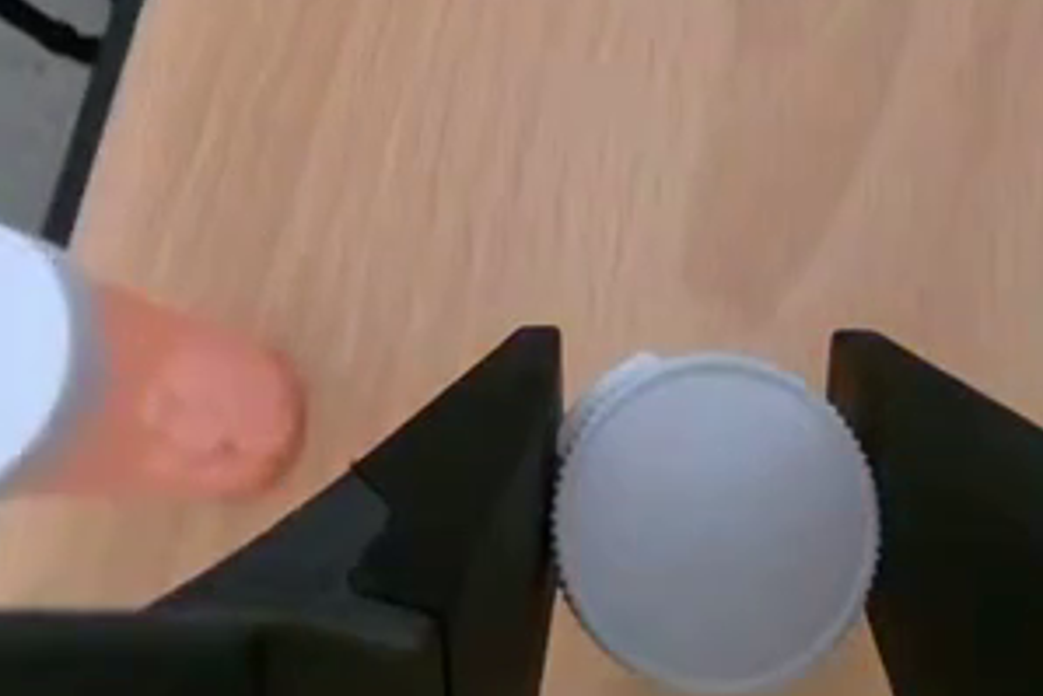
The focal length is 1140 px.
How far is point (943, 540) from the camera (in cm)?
7.9
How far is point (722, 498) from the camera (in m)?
0.091
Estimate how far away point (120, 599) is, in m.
0.154
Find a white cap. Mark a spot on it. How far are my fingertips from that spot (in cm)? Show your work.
Where the fingertips would meet: pixel (695, 398), depth ≈ 11.0 cm
White cap: pixel (715, 491), depth ≈ 9.1 cm
Forward = object depth - fingertip depth = 9.1 - 11.0 = -1.9 cm
Right of the fingertips ≈ 0.0 cm
Down from the fingertips ≈ 0.4 cm
Total distance = √(forward² + right² + down²) = √((-1.9)² + 0.0² + 0.4²) = 1.9 cm
